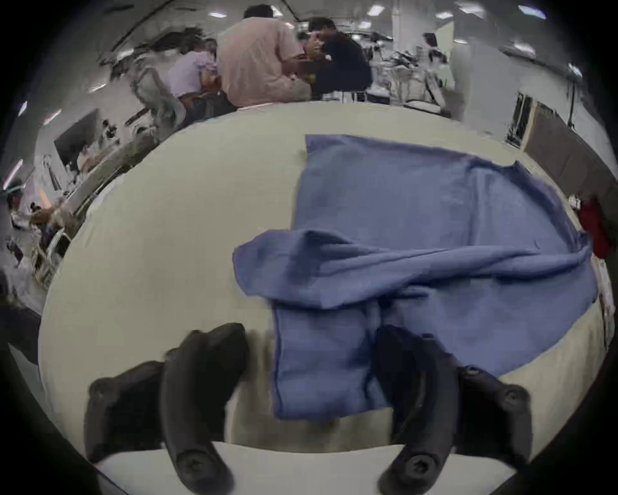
**Question:** The spot at x=387, y=217: more than 12 inches from the lens or not? Answer yes or no.
**Answer:** no

**Question:** Quick one: depth of the spot at x=312, y=300?
**Answer:** 5 inches

**Question:** More than 3.1 inches between the camera and the spot at x=402, y=301? Answer yes or no.
**Answer:** yes

